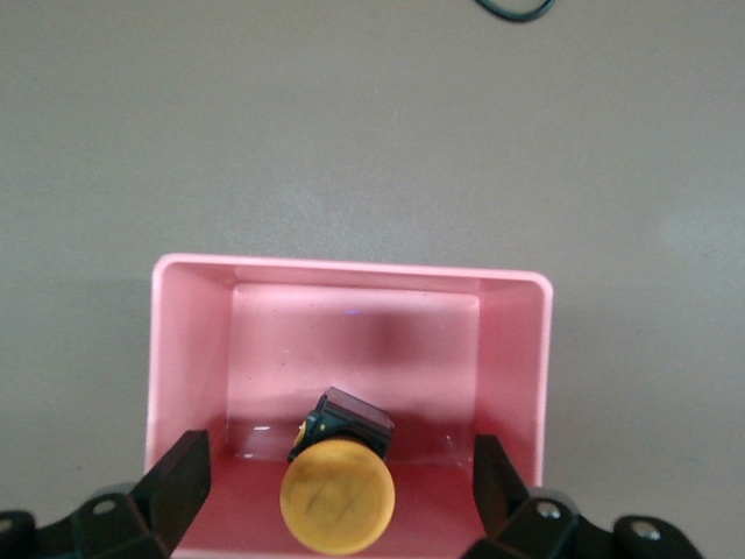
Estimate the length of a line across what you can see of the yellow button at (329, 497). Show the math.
True span ≈ 3.8 cm
Edges: (281, 497), (394, 497)
Span in pixels = 394 - 281 = 113 px
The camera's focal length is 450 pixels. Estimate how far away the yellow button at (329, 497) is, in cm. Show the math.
Distance = focal length × true span / span in pixels = 450 × 3.8 / 113 = 15.1 cm
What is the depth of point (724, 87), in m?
0.24
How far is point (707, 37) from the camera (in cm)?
23.9
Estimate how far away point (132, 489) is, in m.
0.12
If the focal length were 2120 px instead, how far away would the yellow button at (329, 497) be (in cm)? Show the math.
Distance = focal length × true span / span in pixels = 2120 × 3.8 / 113 = 71.3 cm
